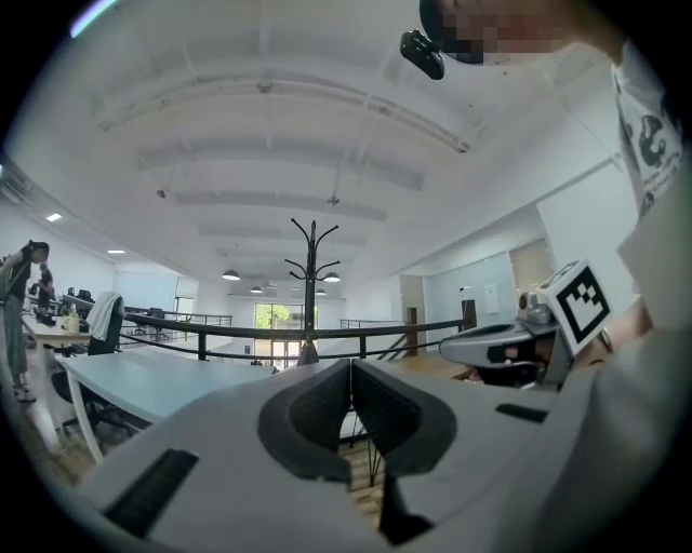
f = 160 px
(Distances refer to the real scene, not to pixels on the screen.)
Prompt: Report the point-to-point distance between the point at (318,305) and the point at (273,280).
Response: 2.34 m

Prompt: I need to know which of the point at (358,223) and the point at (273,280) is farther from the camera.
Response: the point at (273,280)

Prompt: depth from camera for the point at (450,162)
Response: 2.14 m

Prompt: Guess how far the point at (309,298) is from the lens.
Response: 0.92 m

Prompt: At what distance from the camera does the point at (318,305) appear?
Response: 7.32 m

